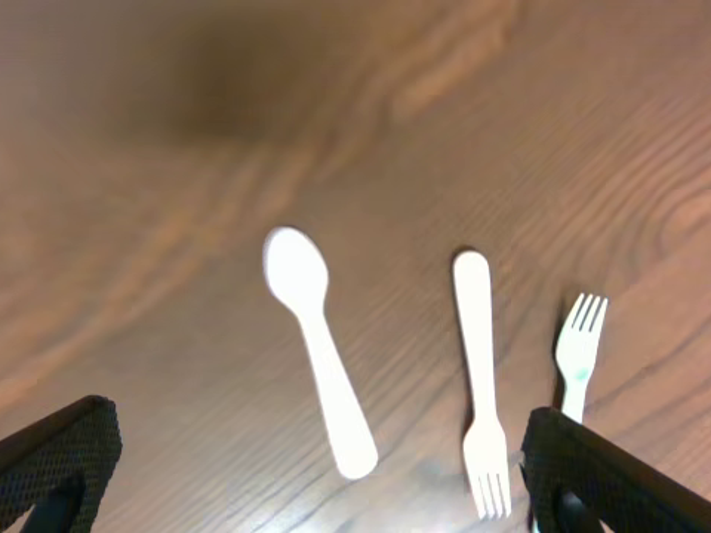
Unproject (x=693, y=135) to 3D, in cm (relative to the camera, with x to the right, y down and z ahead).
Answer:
(23.3, -9.1, 34.9)

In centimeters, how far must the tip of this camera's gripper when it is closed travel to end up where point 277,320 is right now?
21.3

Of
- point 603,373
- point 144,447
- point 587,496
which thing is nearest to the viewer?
point 587,496

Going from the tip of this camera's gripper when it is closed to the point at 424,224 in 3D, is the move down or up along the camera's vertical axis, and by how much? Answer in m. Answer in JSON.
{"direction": "up", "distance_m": 0.062}

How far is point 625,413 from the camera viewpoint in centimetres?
32.4

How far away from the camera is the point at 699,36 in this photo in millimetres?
357

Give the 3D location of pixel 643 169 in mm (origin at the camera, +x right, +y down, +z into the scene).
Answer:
(196, -66, 342)

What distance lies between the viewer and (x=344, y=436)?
30.0 cm

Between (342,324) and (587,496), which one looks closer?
(587,496)

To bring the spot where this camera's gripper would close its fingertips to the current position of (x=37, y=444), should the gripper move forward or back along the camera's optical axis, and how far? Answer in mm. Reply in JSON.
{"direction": "back", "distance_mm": 22}

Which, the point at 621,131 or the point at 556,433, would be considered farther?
the point at 621,131

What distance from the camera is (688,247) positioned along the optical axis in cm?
34.0

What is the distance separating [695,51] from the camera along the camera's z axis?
1.167 feet

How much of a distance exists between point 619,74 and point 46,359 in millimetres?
427

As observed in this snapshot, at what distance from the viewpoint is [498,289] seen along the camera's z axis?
0.32 meters

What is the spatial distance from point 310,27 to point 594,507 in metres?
0.33

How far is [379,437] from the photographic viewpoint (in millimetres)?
304

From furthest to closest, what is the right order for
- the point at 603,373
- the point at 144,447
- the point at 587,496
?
the point at 603,373
the point at 144,447
the point at 587,496

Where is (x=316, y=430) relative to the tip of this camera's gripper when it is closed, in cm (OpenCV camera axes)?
(-1.7, 6.8, 20.5)

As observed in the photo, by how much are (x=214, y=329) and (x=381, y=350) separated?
0.351 feet

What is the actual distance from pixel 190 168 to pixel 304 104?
3.42 inches

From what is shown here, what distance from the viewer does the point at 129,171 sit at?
0.30 m

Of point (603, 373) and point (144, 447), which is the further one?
point (603, 373)

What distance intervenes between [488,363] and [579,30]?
0.24 metres

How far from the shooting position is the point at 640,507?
6.5cm

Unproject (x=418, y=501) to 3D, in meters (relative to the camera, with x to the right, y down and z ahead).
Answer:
(0.039, 0.146, 0.303)

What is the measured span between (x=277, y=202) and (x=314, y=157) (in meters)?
0.04
